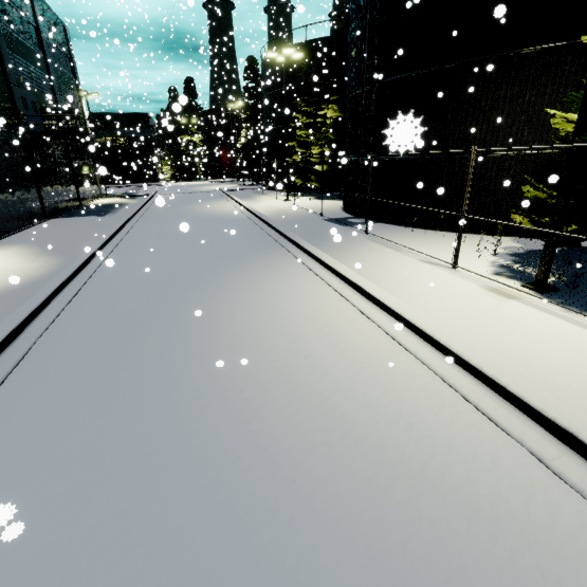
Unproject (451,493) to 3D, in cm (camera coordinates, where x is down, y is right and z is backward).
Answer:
(197, 154, -341)

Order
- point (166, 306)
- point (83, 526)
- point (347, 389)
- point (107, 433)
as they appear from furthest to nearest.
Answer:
point (166, 306)
point (347, 389)
point (107, 433)
point (83, 526)

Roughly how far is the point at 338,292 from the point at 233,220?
12.7 meters

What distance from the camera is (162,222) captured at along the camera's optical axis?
19.5 meters

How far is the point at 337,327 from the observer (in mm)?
6755

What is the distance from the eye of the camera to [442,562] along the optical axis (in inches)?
111

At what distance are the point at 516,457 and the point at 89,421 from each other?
5.15m

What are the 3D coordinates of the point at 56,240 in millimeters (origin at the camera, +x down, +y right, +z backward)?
(-2505, -11223, -15437)

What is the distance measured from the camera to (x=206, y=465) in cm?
367

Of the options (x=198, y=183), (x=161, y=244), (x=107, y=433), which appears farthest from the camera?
(x=198, y=183)

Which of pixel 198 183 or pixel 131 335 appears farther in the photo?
pixel 198 183

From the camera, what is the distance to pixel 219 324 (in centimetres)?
695

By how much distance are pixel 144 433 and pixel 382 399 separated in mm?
3148

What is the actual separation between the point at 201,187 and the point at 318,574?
4903cm

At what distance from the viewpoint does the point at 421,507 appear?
10.7 feet

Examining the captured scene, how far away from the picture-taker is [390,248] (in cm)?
1215

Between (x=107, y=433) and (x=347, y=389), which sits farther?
(x=347, y=389)

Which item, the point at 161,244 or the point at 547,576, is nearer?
the point at 547,576

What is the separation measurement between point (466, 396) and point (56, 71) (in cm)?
3636

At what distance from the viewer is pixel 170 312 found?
24.7 feet

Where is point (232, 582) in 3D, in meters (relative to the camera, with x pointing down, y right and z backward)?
(2.29, -0.49, -2.65)

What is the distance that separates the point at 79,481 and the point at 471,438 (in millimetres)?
4396

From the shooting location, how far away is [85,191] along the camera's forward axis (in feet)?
98.7
